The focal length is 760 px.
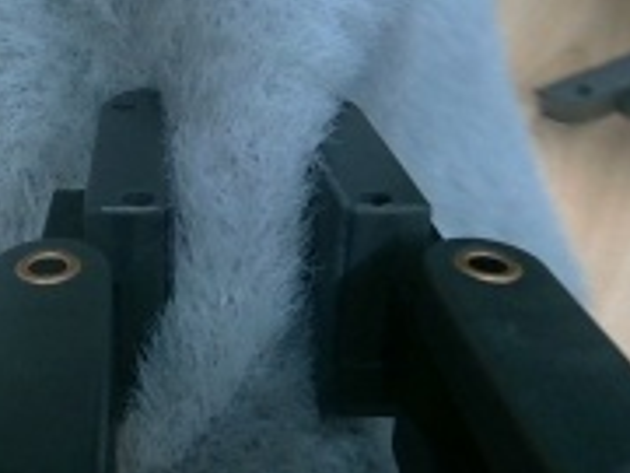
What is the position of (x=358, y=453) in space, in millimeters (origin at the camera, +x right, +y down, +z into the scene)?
(5, 25, 95)

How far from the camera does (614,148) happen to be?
240mm

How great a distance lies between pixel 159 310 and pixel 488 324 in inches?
1.42

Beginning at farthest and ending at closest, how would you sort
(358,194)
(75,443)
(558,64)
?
1. (558,64)
2. (358,194)
3. (75,443)

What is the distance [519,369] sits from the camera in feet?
0.218

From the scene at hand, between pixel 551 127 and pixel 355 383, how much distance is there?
16.4cm

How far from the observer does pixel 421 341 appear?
0.081 m

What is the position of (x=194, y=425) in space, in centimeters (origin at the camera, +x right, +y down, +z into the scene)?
(-1.4, 2.1, 8.7)

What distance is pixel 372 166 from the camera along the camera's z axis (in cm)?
9.3

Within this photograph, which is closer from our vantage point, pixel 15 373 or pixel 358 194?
pixel 15 373

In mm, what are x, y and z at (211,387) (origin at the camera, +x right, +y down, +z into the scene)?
(-12, 17, 87)

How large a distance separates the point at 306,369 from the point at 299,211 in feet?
0.061

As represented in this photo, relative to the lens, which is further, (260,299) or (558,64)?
(558,64)

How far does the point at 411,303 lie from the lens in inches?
3.29

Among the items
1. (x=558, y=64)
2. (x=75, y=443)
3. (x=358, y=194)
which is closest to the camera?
(x=75, y=443)

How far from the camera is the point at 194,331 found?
0.088 m

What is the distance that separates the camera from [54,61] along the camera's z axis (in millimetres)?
122

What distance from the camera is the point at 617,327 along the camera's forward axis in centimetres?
22.2

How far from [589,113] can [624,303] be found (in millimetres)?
52

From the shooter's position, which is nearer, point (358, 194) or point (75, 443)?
point (75, 443)

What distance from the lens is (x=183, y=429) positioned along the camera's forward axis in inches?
3.42

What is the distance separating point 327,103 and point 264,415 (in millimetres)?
41
